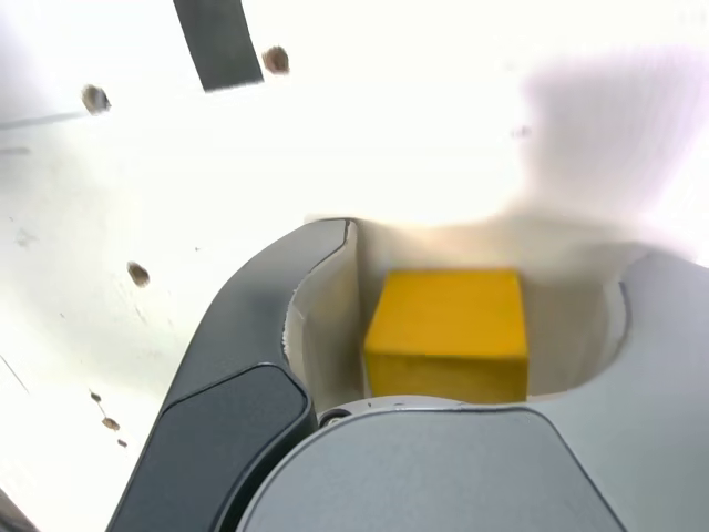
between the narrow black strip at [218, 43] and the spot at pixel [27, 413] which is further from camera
The spot at pixel [27, 413].

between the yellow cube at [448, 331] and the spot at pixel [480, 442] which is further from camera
The yellow cube at [448, 331].

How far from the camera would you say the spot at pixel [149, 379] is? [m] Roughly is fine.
0.21 metres.

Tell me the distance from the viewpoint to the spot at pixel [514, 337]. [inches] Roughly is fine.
4 inches.

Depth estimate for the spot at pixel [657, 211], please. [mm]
115 millimetres.

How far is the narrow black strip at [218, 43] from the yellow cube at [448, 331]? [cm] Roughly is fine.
10 centimetres.

